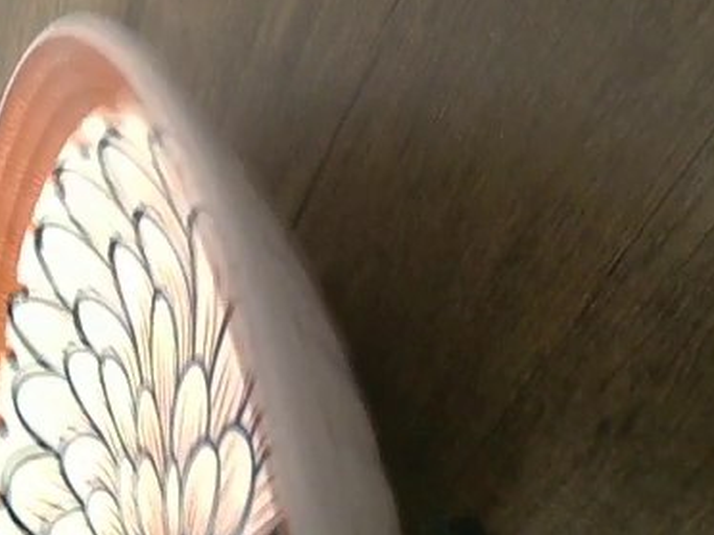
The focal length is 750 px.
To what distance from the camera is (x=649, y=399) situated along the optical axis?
104mm

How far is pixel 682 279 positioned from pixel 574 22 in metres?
0.041

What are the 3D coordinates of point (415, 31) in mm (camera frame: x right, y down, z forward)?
(10, -41, 131)

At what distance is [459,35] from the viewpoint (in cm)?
12.4

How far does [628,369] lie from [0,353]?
0.164 metres

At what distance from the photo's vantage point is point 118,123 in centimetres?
15.1

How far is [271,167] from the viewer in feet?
0.513

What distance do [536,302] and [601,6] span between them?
44 mm

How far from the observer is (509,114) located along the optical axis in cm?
11.8

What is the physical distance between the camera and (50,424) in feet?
0.647

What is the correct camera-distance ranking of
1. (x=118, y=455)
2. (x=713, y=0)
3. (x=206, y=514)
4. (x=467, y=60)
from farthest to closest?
(x=118, y=455), (x=206, y=514), (x=467, y=60), (x=713, y=0)

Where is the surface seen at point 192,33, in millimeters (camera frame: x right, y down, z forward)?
(-38, -54, 174)

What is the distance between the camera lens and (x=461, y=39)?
12.4cm

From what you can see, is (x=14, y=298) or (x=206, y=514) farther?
(x=14, y=298)

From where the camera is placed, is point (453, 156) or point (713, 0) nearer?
point (713, 0)

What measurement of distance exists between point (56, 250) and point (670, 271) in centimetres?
14.1

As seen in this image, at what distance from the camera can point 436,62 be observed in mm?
127

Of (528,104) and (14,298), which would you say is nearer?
(528,104)

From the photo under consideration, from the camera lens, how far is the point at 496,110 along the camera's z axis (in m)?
0.120

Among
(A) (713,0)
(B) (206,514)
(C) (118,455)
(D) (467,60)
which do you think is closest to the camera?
(A) (713,0)

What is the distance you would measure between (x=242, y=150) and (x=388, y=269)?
0.048m

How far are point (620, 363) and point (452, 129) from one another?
47mm

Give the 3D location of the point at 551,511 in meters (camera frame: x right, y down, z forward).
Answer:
(0.030, 0.038, 0.114)
